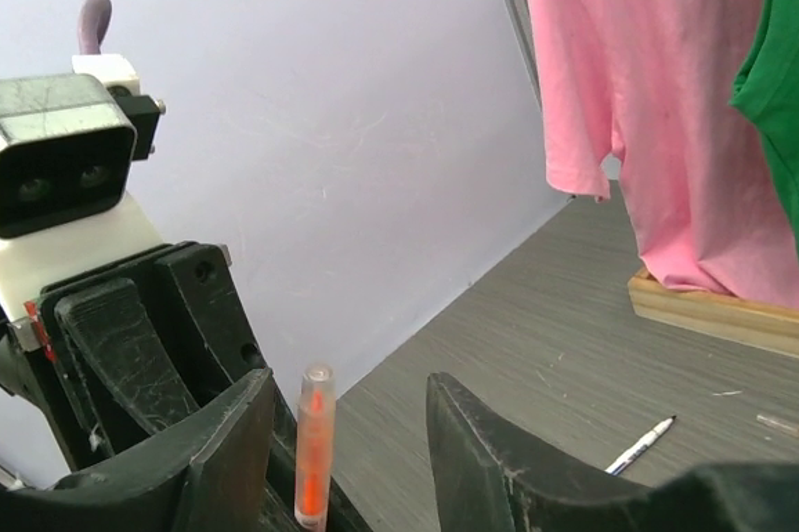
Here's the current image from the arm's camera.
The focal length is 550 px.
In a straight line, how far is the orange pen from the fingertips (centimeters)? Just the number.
1.8

